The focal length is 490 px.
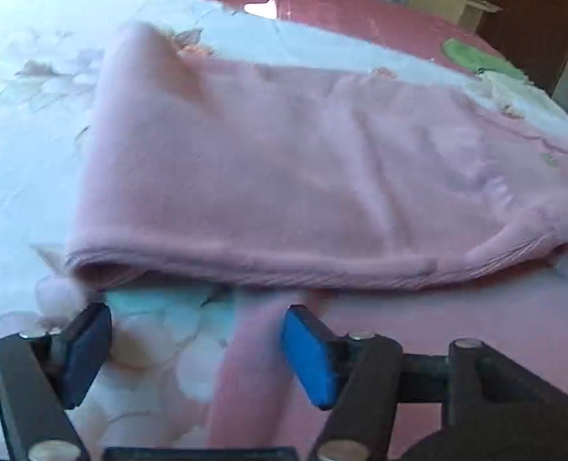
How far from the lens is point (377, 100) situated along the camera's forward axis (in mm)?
339

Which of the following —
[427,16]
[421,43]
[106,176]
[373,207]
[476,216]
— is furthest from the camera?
[427,16]

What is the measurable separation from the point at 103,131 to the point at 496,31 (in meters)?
3.27

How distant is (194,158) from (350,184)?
8.1 centimetres

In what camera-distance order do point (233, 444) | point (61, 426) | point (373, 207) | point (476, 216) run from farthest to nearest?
point (476, 216)
point (373, 207)
point (233, 444)
point (61, 426)

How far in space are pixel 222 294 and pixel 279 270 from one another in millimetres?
23

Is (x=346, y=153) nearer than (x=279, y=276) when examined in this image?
No

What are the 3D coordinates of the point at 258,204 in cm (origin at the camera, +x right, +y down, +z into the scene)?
(-1.0, -1.0, 19.4)

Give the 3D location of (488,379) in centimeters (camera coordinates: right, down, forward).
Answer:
(4.3, 3.1, 9.2)

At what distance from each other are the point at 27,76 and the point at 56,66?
0.070 ft

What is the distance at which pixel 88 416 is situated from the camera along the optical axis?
5.04 inches

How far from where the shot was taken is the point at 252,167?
20.5 centimetres

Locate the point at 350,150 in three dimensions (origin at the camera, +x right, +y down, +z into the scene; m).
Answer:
(0.037, -0.043, 0.266)

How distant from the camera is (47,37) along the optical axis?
0.28m

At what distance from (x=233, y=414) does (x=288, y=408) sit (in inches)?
0.72

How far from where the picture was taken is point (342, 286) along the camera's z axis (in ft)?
0.61

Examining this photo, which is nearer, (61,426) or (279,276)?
(61,426)

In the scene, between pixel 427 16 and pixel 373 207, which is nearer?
pixel 373 207

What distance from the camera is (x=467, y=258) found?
212mm

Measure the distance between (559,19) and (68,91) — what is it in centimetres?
352.8

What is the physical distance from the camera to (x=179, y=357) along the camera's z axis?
0.502 ft

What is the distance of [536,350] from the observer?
0.652 ft

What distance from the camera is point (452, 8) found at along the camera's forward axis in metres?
2.34
